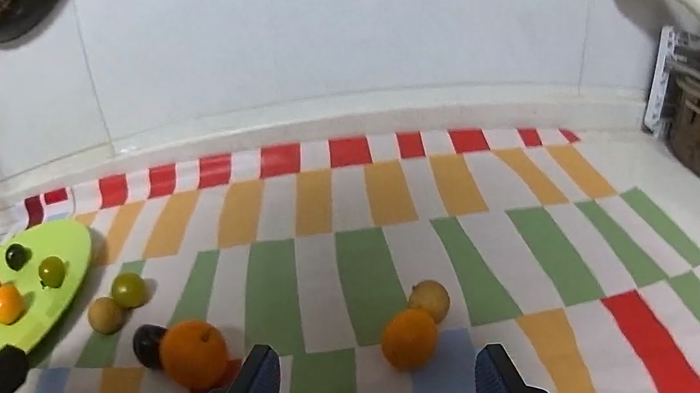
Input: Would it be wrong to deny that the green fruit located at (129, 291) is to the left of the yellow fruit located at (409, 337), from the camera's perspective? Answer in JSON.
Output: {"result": "yes"}
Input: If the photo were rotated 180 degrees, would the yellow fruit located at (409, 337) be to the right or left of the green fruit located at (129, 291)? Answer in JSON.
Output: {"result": "left"}
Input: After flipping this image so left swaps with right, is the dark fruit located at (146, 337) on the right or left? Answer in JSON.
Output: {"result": "right"}
